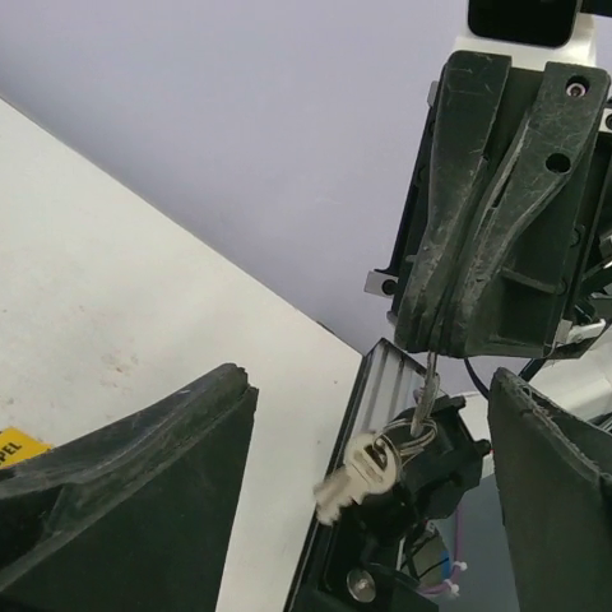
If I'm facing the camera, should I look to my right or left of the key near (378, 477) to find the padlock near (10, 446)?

right

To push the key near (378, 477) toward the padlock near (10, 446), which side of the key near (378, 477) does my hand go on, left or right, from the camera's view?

right

